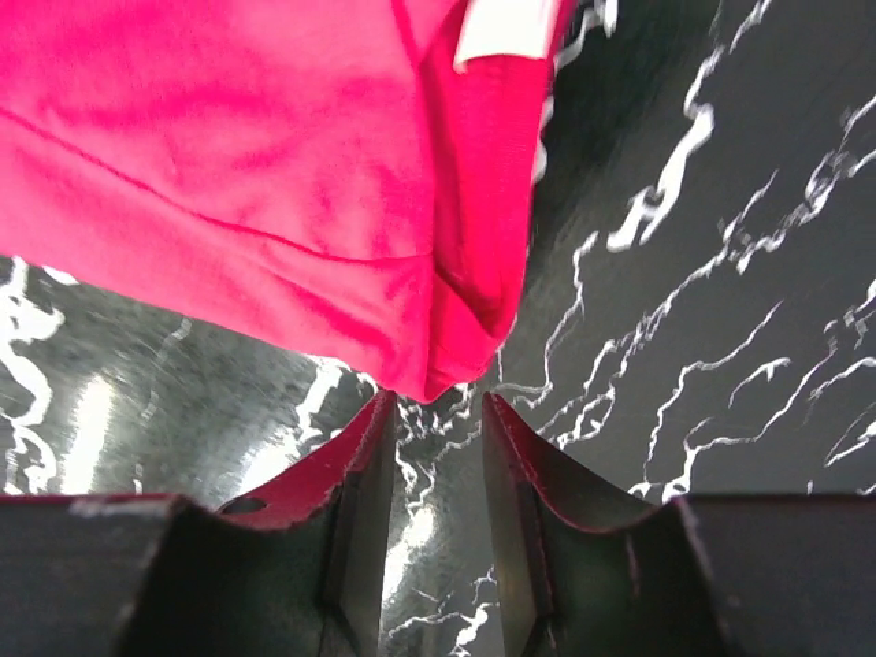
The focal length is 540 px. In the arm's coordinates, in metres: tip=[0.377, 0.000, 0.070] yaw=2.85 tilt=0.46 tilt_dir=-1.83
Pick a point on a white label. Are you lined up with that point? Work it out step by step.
White label: at (515, 28)
Where the gripper would land: (440, 339)
Error right in the picture ≈ 0.022 m
Error up in the picture ≈ 0.096 m
Picture right, in the arm's axes = (cos(yaw), sin(yaw)) = (cos(2.85), sin(2.85)) = (-0.958, 0.287)
Picture up, in the arm's axes = (-sin(yaw), cos(yaw)) = (-0.287, -0.958)
Move = error right × picture right + error up × picture up = 0.022 × (-0.958, 0.287) + 0.096 × (-0.287, -0.958) = (-0.049, -0.086) m
New position = tip + move = (0.377, 0.000) + (-0.049, -0.086) = (0.328, -0.086) m
Distance to move = √((-0.049)² + (-0.086)²) = 0.099 m
Lined up (within 0.02 m)? 0.099 ≥ 0.02, so no
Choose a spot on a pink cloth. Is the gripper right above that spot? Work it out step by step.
Pink cloth: at (281, 171)
Where the gripper would land: (440, 339)
Error right in the picture ≈ -0.052 m
Error up in the picture ≈ 0.056 m
Picture right, in the arm's axes = (cos(yaw), sin(yaw)) = (cos(2.85), sin(2.85)) = (-0.958, 0.287)
Picture up, in the arm's axes = (-sin(yaw), cos(yaw)) = (-0.287, -0.958)
Move = error right × picture right + error up × picture up = -0.052 × (-0.958, 0.287) + 0.056 × (-0.287, -0.958) = (0.034, -0.069) m
New position = tip + move = (0.377, 0.000) + (0.034, -0.069) = (0.411, -0.069) m
Distance to move = √(0.034² + (-0.069)²) = 0.077 m
Lined up (within 0.02 m)? 0.077 ≥ 0.02, so no
